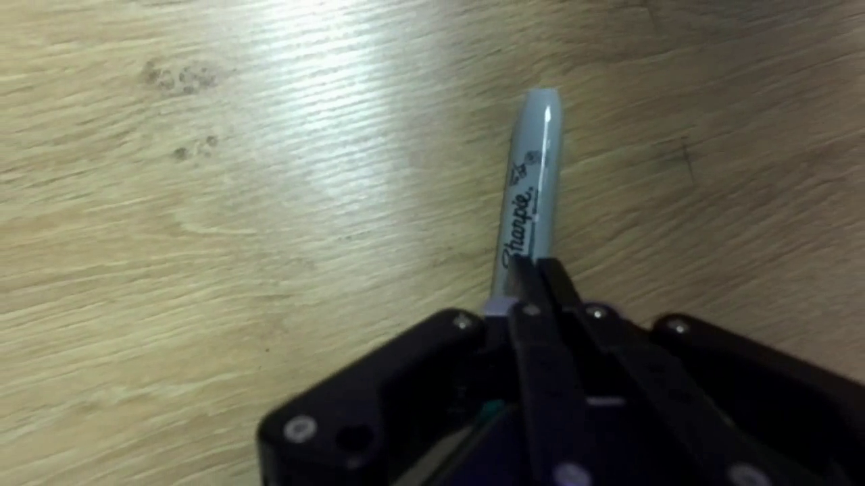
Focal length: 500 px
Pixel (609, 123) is 0 cm above the table.
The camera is 19 cm above the table.
